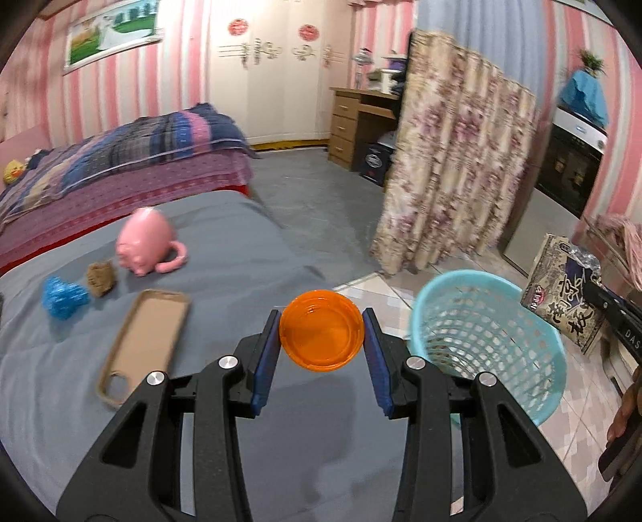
<question>Find the distance between point (x=356, y=235) and point (x=265, y=367). Measure in mm.</question>
<answer>1244 millimetres</answer>
<question>Quick one: depth of point (x=356, y=235), in mm?</question>
<answer>1298 millimetres</answer>
<question>What's the range from the camera to point (x=531, y=256), in mm?</question>
<answer>1073 millimetres</answer>
<question>How much further away from here is point (x=364, y=218) than point (x=408, y=196), in mm?</question>
<answer>669 millimetres</answer>
<question>Tell me how far into the scene point (x=406, y=381) sits, measured from the camera. Measure in mm.</question>
<answer>69 millimetres</answer>
<question>Compute the norm of the vector from point (x=408, y=196) to point (x=219, y=151). Measure in mm.</question>
<answer>852 millimetres</answer>
